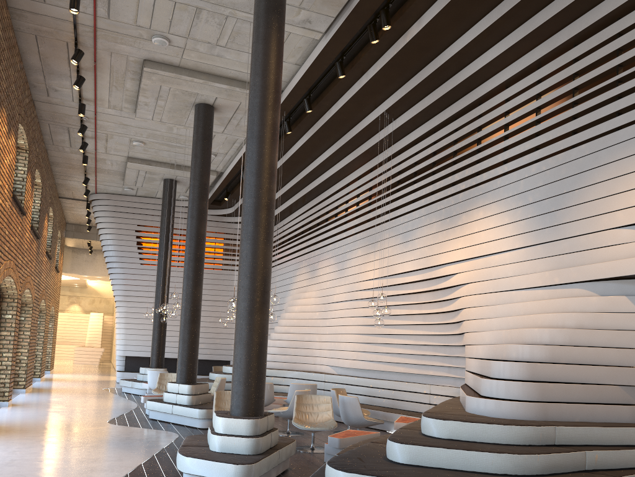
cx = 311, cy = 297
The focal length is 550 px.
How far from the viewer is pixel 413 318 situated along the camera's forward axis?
391 inches

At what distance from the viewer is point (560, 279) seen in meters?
6.30

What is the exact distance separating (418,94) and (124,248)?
1220 centimetres

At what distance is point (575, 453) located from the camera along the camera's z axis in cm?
454

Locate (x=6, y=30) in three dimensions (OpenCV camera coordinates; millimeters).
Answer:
(-4415, -3863, 7924)

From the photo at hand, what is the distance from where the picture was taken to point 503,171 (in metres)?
7.45

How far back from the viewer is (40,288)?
1519 cm

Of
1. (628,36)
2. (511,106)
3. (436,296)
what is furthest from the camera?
(436,296)

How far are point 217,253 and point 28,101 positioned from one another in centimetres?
875

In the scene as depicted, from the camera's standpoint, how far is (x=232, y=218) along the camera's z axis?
18.6 meters

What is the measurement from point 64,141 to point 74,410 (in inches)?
260

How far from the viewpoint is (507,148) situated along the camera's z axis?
24.7 ft

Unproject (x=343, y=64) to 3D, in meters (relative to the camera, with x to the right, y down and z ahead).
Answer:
(0.53, -3.79, 8.90)

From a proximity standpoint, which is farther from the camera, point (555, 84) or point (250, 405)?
point (555, 84)

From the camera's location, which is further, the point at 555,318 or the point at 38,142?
the point at 38,142

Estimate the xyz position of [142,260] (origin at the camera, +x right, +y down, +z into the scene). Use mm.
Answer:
(-5562, -1228, 18077)

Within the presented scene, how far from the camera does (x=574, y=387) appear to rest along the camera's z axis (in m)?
5.18

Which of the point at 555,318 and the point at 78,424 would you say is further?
the point at 78,424

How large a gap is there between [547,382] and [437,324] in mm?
4306

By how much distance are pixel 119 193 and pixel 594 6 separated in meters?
15.0

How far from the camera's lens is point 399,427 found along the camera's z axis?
8.62 metres

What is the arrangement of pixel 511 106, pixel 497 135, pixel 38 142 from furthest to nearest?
pixel 38 142 → pixel 497 135 → pixel 511 106

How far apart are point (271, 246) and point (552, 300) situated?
127 inches
